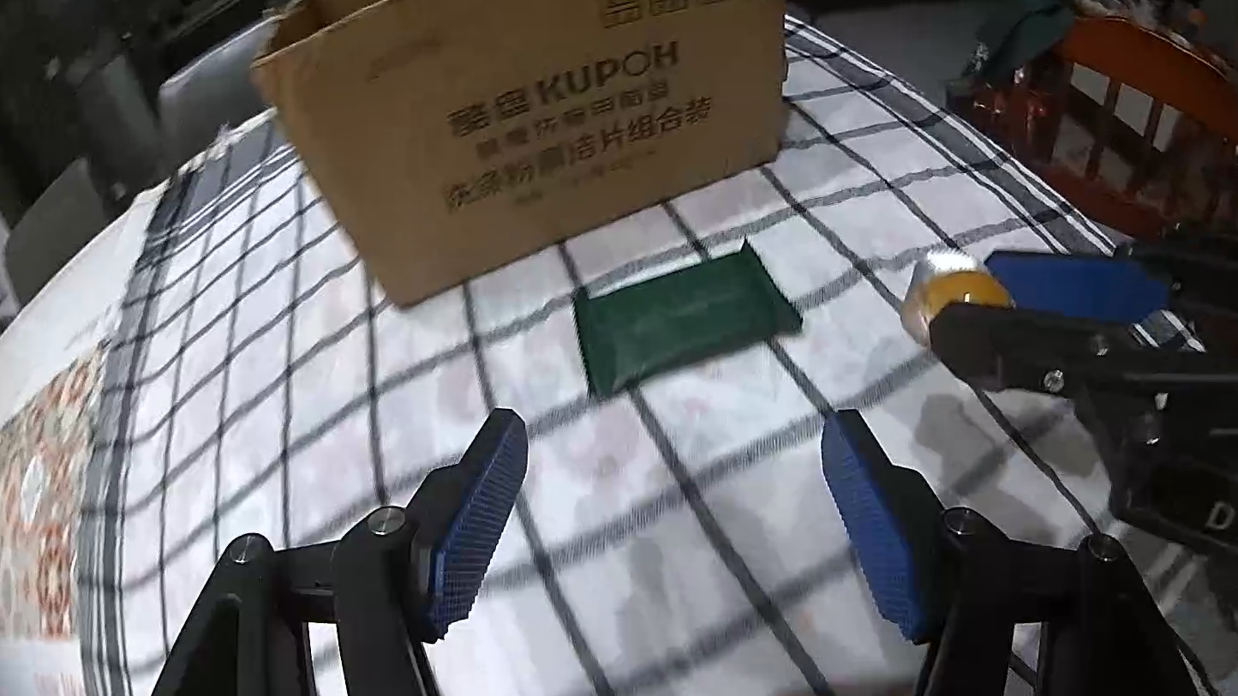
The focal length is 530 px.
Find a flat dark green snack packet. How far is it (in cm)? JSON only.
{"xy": [684, 320], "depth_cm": 22.1}
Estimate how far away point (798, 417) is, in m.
0.20
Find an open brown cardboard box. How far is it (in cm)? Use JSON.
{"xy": [543, 85], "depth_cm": 20.1}
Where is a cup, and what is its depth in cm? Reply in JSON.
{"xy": [953, 290], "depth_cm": 12.8}
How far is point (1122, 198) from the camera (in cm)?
39.5
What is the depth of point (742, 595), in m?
0.15
